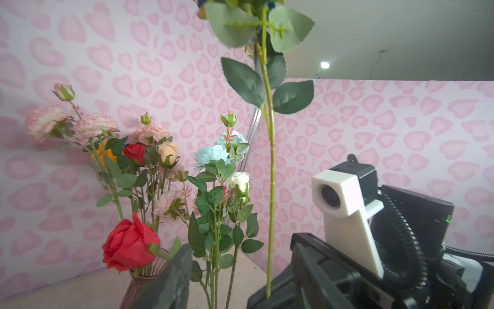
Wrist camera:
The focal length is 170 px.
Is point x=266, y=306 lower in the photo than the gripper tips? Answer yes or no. yes
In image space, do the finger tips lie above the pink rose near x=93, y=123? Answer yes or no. no
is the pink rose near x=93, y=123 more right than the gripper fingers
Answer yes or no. no
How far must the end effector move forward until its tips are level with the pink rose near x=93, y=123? about 273 mm
